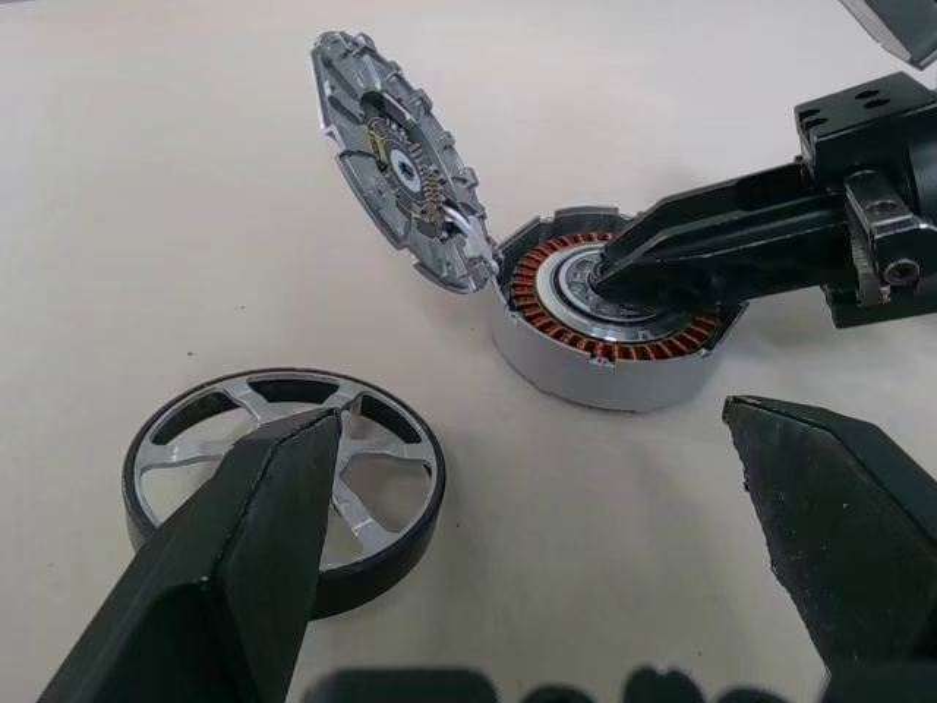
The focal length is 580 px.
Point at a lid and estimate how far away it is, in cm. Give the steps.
Location: (398, 160)
Edge pixels: (323, 34), (479, 289)
Apparent size = √((479 - 323)² + (289 - 34)²) = 299 px
True size ≈ 8.5 cm
Distance = focal length × true size / apparent size = 580 × 8.5 / 299 = 16.5 cm
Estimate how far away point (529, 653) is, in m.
0.14
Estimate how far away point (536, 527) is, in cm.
16.1
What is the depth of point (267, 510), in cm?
7.0
